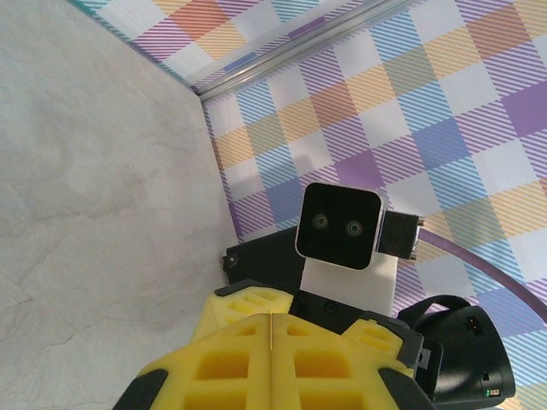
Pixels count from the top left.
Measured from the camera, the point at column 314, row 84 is 80.0 cm away.
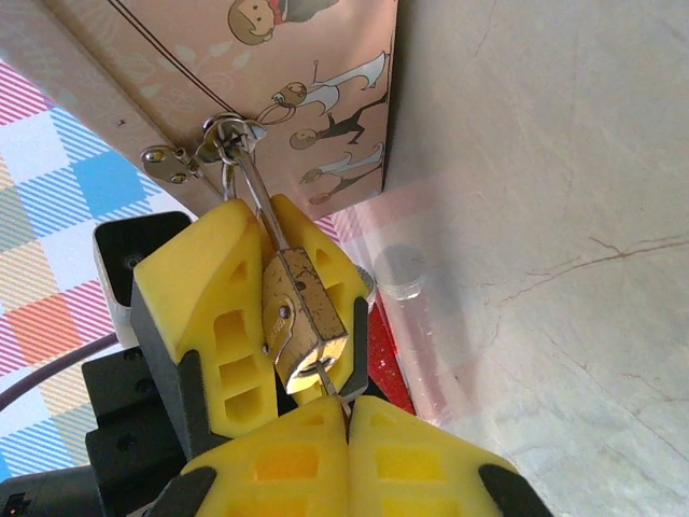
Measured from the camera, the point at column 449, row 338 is 21.9 cm away.
